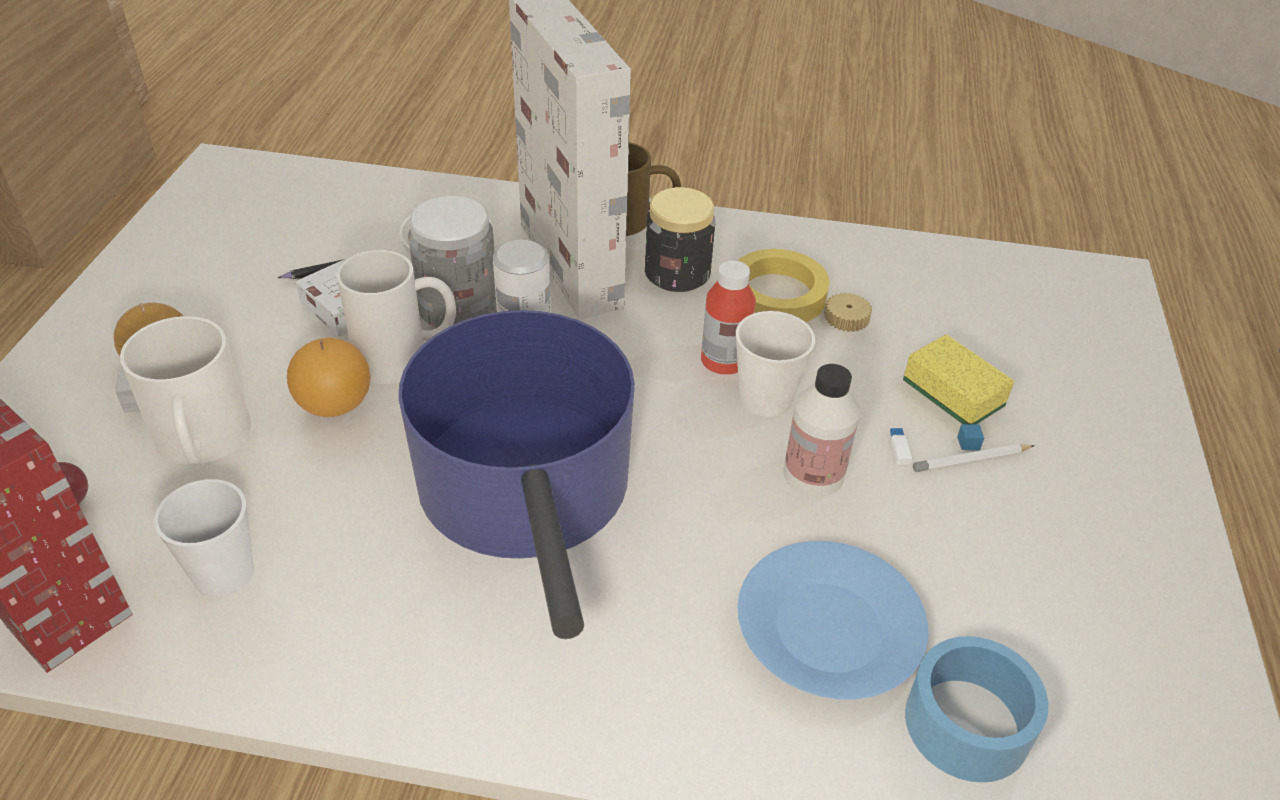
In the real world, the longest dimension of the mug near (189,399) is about 13.5 cm.
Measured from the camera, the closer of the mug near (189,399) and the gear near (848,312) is the mug.
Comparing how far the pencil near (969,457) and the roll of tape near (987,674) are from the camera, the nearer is the roll of tape.
